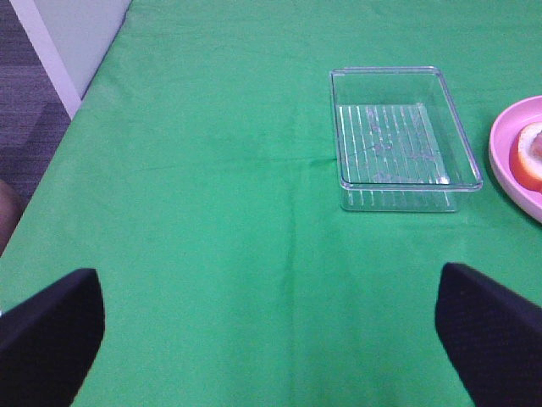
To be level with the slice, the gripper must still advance 33 cm.
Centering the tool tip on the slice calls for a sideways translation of 28 cm to the right.
